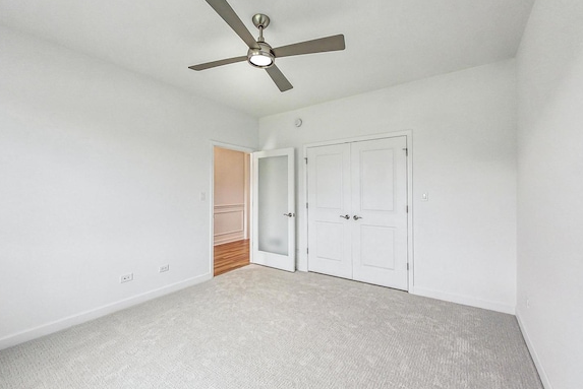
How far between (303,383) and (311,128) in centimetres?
333

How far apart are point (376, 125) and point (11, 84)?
3.79 meters

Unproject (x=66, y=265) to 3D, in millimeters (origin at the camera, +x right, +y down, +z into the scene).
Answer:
(-2171, 686, 2482)

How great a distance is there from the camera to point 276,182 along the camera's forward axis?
4.41m

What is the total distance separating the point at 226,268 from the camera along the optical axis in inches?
169

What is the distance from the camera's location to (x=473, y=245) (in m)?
2.82

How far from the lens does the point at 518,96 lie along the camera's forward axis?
97.7 inches

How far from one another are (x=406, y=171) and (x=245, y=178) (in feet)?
15.6

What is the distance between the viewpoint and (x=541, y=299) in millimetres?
1744

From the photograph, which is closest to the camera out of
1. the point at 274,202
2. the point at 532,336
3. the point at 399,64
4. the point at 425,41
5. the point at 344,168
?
the point at 532,336

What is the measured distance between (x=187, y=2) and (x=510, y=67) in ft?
10.4

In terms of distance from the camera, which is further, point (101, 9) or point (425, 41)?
point (425, 41)

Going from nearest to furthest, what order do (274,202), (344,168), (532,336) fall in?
(532,336) → (344,168) → (274,202)

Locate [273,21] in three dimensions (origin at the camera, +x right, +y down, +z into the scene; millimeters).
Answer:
(-149, -1429, 2076)

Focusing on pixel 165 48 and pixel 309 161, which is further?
pixel 309 161

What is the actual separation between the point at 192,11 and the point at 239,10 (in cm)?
37

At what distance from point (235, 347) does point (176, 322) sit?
799mm

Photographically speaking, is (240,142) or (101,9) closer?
(101,9)

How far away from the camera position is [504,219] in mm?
2657

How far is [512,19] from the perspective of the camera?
2.03 m

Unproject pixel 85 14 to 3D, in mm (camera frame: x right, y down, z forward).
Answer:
(-1641, -1441, 2025)

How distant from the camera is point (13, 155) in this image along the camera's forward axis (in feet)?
7.16

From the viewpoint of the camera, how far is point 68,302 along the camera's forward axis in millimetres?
2494
